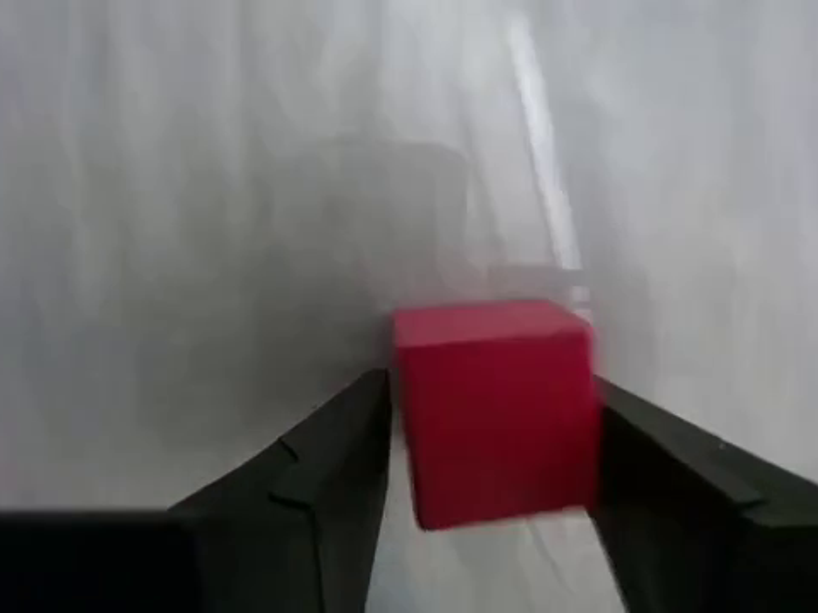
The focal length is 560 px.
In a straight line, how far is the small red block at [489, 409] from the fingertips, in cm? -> Approximately 2.4 centimetres.
